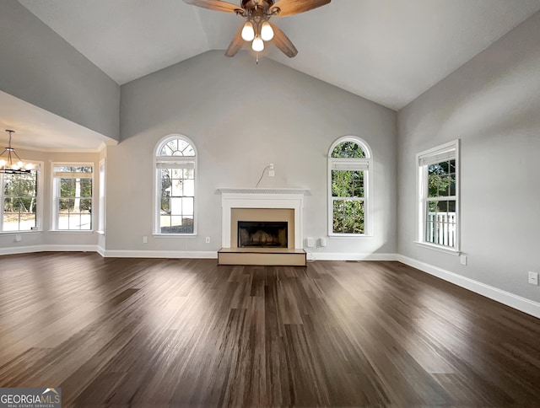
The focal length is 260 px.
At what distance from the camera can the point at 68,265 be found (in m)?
4.70

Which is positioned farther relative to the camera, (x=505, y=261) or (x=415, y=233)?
(x=415, y=233)

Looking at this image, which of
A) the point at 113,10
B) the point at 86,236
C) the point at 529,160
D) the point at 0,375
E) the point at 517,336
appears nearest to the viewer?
the point at 0,375

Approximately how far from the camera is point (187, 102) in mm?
5422

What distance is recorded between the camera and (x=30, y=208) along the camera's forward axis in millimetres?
6176

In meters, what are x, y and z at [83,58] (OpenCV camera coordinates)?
(-3.11, -2.42, 4.33)

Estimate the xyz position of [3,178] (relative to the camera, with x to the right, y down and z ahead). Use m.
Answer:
(-6.07, -0.59, 5.93)

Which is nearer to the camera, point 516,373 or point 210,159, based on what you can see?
point 516,373

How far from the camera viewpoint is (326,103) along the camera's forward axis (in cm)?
538

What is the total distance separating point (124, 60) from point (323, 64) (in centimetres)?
367

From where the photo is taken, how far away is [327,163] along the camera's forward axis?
5371 mm

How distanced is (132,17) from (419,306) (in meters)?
5.59

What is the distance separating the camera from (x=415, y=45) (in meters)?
3.62

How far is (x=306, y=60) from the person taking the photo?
16.0ft

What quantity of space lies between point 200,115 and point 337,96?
9.44 feet

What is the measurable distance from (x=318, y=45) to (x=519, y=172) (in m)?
3.37

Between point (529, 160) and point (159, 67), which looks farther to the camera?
point (159, 67)

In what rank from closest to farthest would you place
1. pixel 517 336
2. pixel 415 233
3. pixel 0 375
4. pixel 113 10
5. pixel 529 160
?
1. pixel 0 375
2. pixel 517 336
3. pixel 529 160
4. pixel 113 10
5. pixel 415 233

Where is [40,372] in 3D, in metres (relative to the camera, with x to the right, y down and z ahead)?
(-1.46, 1.07, 1.65)

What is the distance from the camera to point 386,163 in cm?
541

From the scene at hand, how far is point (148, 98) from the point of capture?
5.43m

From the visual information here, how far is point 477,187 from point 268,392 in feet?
11.7

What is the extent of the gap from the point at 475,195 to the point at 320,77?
3.52 m
